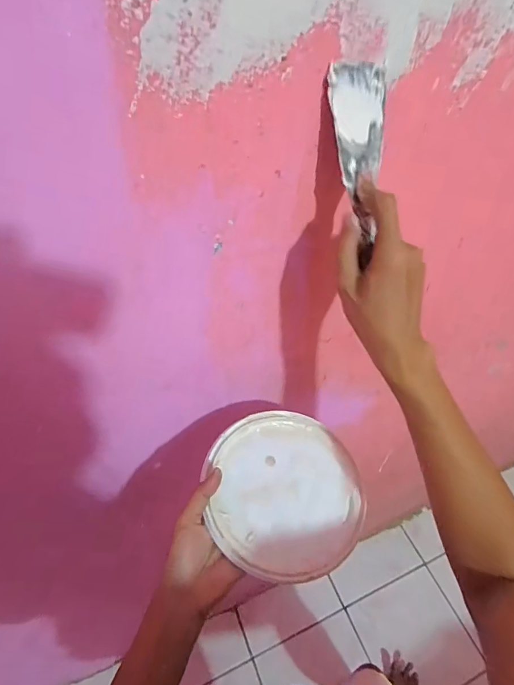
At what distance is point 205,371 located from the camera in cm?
48.7

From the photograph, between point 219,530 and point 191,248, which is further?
point 219,530

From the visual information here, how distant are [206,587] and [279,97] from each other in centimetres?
42.3

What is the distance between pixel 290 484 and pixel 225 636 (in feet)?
3.505

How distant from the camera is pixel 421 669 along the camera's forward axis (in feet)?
3.701

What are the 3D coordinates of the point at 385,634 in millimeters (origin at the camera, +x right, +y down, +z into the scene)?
(378, 859, 1220)

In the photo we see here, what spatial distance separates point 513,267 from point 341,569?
1.151 metres

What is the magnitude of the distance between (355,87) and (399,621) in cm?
138.8

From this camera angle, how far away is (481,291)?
60.4 cm

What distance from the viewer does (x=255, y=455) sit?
1.572 ft

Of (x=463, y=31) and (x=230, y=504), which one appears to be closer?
(x=463, y=31)

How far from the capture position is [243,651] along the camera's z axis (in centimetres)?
122.0

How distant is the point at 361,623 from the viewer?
126.7 cm

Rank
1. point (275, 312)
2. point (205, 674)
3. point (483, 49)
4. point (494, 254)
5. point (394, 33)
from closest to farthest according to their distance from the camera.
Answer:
point (394, 33), point (483, 49), point (275, 312), point (494, 254), point (205, 674)

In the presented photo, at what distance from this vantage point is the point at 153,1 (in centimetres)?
25.3

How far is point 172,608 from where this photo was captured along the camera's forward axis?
38.9cm

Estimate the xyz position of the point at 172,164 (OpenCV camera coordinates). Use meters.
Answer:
(-0.062, -0.131, 0.321)

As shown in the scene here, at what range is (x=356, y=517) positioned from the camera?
44.7 cm

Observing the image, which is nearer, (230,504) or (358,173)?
(358,173)

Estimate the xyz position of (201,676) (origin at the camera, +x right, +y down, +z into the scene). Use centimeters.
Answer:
(-15.4, 93.9, 118.7)

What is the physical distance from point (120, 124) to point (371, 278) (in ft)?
0.673

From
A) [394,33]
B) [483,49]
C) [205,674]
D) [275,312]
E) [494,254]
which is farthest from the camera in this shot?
[205,674]

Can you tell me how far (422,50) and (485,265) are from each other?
12.71 inches
